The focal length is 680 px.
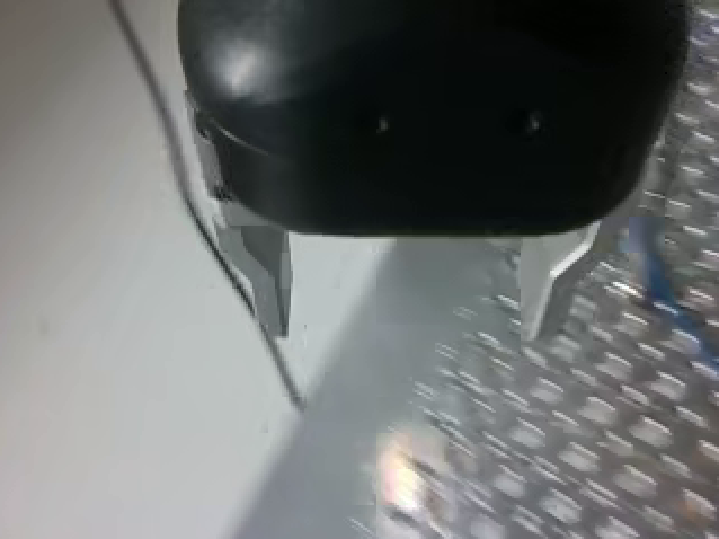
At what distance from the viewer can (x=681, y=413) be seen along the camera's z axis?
257 mm

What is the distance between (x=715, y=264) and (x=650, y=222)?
3.3 centimetres

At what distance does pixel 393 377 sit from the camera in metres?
0.295

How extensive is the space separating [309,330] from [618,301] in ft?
0.449

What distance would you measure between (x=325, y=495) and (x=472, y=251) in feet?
0.418

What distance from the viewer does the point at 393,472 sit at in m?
0.274

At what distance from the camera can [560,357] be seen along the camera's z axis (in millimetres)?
281

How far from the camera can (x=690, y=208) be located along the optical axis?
0.302 m

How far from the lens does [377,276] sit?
12.81 inches

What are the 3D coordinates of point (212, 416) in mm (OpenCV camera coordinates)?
(-67, 67, 313)

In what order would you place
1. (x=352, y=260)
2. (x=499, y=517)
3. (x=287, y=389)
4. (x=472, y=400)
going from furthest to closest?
(x=352, y=260)
(x=287, y=389)
(x=472, y=400)
(x=499, y=517)

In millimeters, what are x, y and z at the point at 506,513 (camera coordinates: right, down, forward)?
(55, 91, 255)

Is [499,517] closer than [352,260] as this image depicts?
Yes

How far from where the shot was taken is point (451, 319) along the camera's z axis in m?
0.303

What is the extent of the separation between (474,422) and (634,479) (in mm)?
62

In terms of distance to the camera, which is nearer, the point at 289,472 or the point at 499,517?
the point at 499,517

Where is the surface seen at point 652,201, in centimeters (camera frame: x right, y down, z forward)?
(13.1, -3.0, 30.9)

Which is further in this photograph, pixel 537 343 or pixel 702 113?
pixel 702 113

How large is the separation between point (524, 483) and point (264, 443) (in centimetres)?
11.1

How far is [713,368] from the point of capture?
0.863 ft

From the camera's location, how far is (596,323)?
11.21 inches

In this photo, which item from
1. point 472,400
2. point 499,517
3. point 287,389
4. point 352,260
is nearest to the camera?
point 499,517

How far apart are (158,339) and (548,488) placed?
0.200 metres
